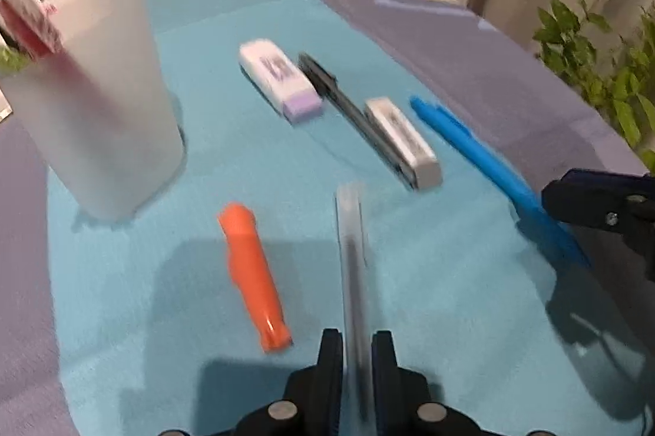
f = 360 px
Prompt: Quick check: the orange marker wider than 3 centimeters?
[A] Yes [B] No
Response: B

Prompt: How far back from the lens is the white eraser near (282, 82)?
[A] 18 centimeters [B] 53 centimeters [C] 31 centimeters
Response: A

